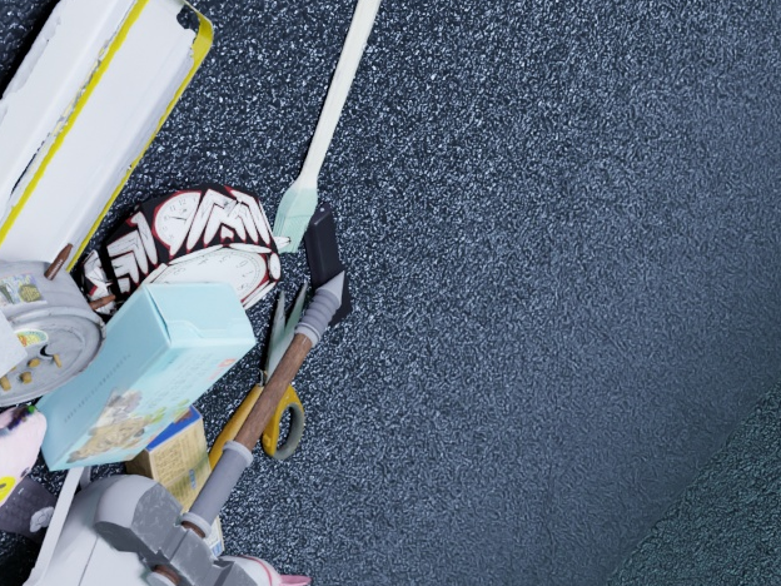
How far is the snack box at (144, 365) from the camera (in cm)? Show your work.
Edge pixels: (46, 465), (231, 288)
True size: about 17.6 cm
Apparent size = sqrt((231 - 46)^2 + (465 - 288)^2) = 256 px
Focal length: about 1150 px
Distance = focal length * true size / apparent size = 1150 * 17.6 / 256 = 79.1 cm
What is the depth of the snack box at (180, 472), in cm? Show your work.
Edge pixels: (134, 457), (220, 553)
True size: about 10.9 cm
Apparent size = sqrt((220 - 134)^2 + (553 - 457)^2) = 129 px
Distance = focal length * true size / apparent size = 1150 * 10.9 / 129 = 97.2 cm
